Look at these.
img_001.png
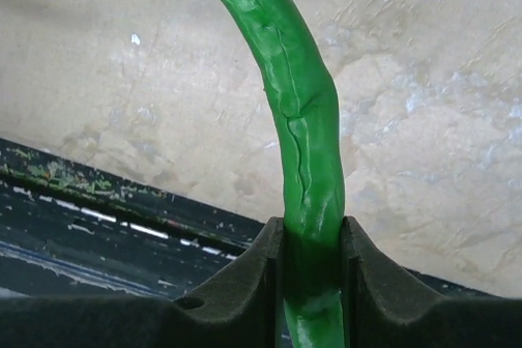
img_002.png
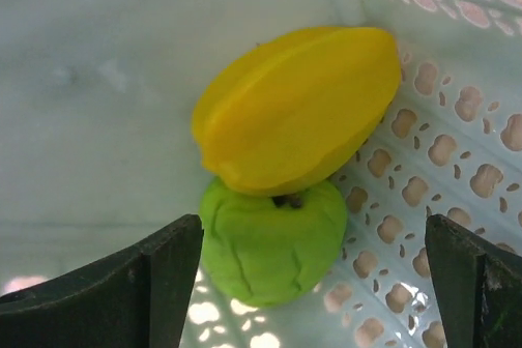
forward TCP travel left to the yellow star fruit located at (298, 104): 3.5 centimeters.
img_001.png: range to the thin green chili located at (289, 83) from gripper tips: 5.4 centimeters.
